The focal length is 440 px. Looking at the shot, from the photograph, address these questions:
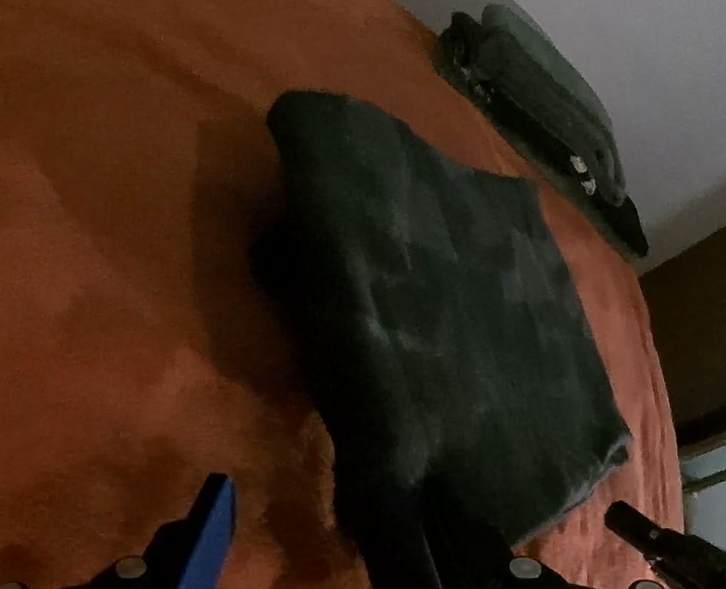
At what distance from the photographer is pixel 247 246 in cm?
21.3

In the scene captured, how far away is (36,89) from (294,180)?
0.156 m

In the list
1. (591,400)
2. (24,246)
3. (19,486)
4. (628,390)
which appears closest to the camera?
(19,486)

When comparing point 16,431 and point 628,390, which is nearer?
point 16,431

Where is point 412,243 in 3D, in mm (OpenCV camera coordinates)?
(25, -26, 223)

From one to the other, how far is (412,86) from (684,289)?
3.612 feet

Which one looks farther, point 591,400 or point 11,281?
point 591,400

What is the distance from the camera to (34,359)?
126 millimetres

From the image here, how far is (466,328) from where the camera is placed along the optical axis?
224mm

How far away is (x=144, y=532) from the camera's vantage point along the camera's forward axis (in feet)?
0.402

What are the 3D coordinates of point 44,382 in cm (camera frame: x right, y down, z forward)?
(-11.2, 2.7, 12.5)

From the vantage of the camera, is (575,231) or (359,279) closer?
(359,279)

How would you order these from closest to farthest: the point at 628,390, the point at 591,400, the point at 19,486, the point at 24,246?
the point at 19,486, the point at 24,246, the point at 591,400, the point at 628,390

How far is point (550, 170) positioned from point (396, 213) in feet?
1.769

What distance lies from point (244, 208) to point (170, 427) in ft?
0.399

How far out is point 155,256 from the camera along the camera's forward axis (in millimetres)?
178

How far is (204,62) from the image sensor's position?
264mm

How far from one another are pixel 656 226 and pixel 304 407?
1362mm

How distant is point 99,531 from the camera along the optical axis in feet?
0.369

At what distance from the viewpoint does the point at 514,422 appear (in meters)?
0.218

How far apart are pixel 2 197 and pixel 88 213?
0.043 metres

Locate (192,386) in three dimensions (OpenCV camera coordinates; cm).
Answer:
(-6.7, 3.5, 16.1)

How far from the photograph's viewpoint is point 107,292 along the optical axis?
156mm
